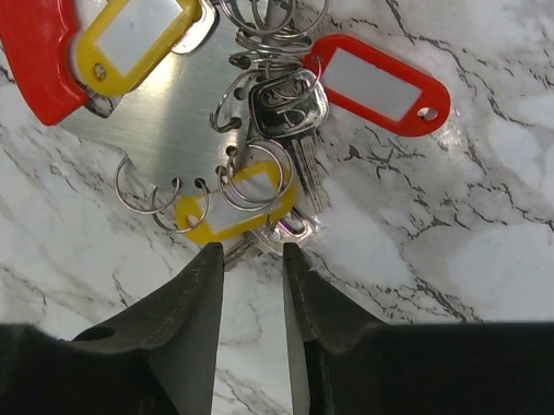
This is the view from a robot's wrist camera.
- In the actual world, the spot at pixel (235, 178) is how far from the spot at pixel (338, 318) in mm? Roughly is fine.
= 85
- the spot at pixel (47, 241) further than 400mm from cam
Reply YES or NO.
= NO
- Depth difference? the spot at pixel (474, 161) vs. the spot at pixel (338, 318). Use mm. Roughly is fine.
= 64
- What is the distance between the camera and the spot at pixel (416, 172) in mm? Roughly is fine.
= 151
